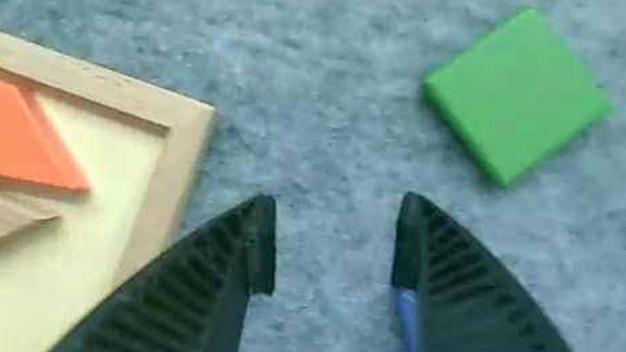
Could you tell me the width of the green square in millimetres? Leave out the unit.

36

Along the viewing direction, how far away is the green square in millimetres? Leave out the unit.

160

